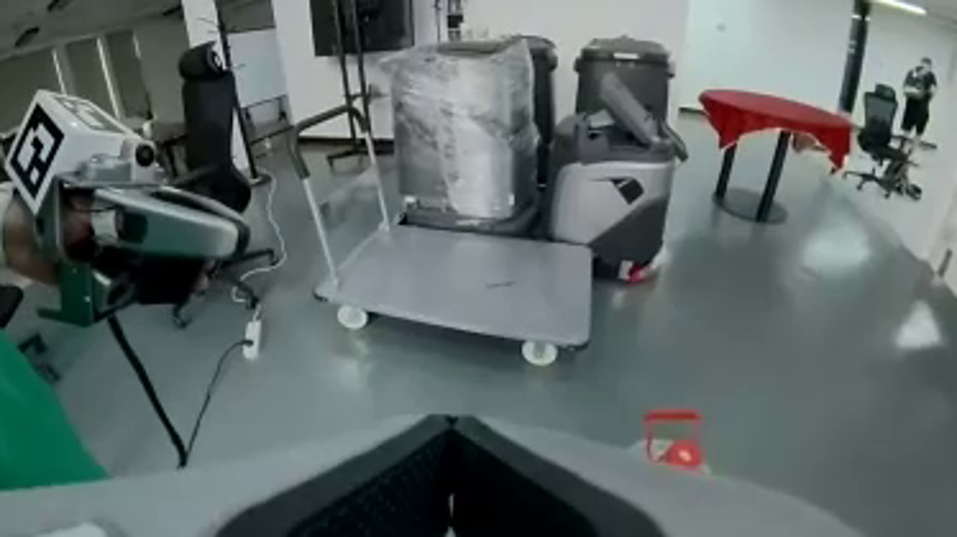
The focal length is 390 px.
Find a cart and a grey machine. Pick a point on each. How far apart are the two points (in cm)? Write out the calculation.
Cart: at (520, 290), depth ≈ 150.2 cm
Grey machine: at (617, 154), depth ≈ 152.9 cm
Gap in the image plane ≈ 69.2 cm
Depth gap = 152.9 - 150.2 = 2.7 cm
Distance = √(gap in the image plane² + depth gap²) = √(69.2² + 2.7²) = 69.3 cm
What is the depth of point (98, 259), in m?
0.225
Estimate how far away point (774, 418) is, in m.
1.048
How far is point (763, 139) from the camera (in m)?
3.816
